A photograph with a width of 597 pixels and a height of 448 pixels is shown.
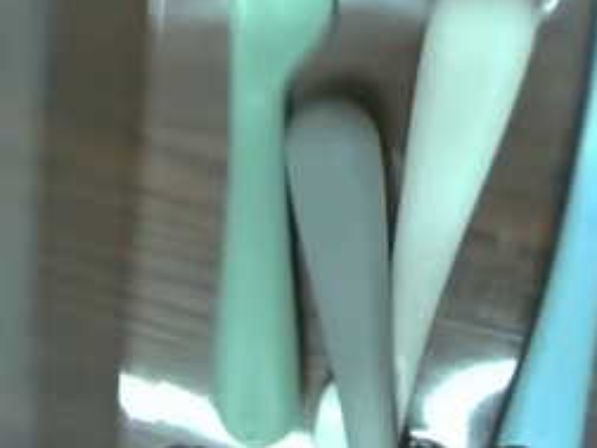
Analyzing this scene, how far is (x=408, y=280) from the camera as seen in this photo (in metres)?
0.183

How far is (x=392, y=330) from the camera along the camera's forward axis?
0.189 m

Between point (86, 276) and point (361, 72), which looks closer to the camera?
point (361, 72)

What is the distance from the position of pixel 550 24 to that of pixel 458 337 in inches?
3.07

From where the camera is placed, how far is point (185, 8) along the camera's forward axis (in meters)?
0.175

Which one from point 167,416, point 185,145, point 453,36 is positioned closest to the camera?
point 453,36

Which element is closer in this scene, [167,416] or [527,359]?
[527,359]

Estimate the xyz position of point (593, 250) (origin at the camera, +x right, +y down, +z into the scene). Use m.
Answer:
(0.066, 0.006, 0.169)

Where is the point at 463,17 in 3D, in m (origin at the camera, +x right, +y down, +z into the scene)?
(0.036, -0.044, 0.163)

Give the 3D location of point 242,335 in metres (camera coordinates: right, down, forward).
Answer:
(-0.013, 0.028, 0.193)

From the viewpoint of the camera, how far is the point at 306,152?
17.6 centimetres

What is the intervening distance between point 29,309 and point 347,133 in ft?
0.329

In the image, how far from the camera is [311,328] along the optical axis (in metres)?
0.195

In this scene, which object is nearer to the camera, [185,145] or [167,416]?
[185,145]

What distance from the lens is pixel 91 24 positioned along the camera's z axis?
0.180 m

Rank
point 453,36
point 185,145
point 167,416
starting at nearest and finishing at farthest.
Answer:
1. point 453,36
2. point 185,145
3. point 167,416

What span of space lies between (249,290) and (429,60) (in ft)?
0.228

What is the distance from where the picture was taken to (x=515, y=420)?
0.617 feet

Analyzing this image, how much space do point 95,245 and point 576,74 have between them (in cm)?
12.4

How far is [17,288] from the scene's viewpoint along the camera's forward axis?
208 mm

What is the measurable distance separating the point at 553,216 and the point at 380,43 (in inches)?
2.23

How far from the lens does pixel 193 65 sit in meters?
0.180

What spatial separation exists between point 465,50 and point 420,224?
0.133ft
